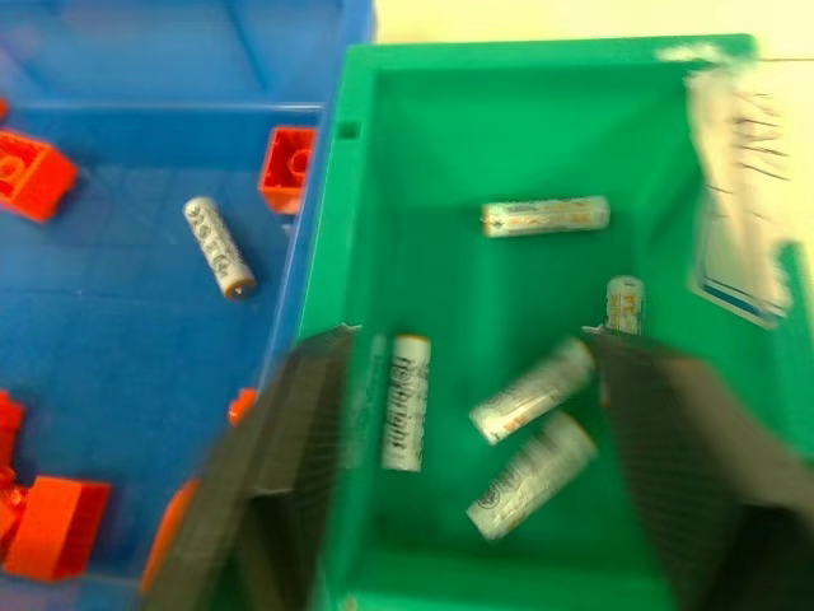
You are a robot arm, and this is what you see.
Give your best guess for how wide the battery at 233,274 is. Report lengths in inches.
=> 0.5 in.
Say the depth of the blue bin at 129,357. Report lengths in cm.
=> 21.7 cm.
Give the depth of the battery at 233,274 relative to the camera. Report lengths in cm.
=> 21.3 cm.
